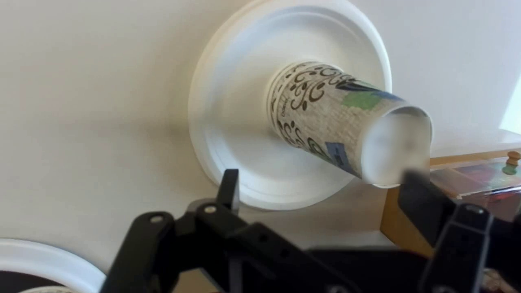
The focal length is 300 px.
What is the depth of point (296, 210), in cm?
36.9
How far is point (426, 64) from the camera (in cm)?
35.9
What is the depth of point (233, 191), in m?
0.132
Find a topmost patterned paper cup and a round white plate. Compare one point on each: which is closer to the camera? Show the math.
Topmost patterned paper cup: at (340, 119), depth ≈ 20.8 cm
Round white plate: at (279, 33), depth ≈ 28.4 cm
Depths: 20.8 < 28.4
Closer: topmost patterned paper cup
